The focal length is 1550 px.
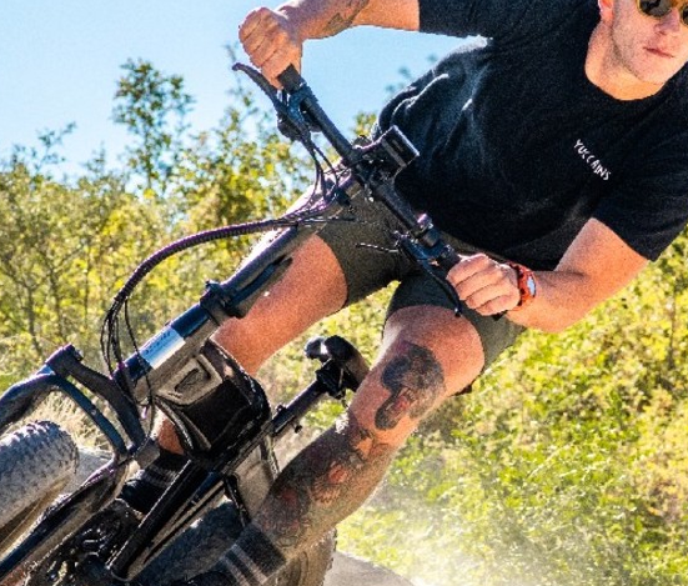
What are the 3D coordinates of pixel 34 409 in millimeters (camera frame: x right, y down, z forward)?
(-780, 293, 3925)

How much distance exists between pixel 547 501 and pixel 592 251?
13.5ft

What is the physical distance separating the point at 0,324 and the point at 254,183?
8.64 feet

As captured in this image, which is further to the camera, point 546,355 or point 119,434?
point 546,355

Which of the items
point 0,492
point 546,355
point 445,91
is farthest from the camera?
point 546,355

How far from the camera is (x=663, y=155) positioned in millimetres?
4304

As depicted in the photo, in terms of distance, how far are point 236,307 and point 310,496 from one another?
54 cm

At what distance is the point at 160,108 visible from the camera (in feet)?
45.5

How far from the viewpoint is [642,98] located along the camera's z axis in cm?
438

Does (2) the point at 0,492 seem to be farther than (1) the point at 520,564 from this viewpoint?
No

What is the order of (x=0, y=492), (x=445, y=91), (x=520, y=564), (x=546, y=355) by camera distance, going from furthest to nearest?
(x=546, y=355) → (x=520, y=564) → (x=445, y=91) → (x=0, y=492)

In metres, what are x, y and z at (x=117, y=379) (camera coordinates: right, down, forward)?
(-0.58, 0.22, 4.02)

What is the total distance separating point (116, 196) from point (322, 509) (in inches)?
340

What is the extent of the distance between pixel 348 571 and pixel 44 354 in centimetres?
593

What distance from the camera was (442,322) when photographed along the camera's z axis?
13.8 feet

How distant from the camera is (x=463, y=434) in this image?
8798 mm

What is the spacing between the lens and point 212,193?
13896 millimetres

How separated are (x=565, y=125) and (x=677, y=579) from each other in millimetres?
4297

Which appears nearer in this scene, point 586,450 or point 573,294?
point 573,294

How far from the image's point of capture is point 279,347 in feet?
14.9

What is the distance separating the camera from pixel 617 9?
4306mm

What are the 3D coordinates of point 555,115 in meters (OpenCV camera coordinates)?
(0.59, -0.50, 4.41)

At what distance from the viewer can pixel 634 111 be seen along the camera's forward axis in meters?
4.40
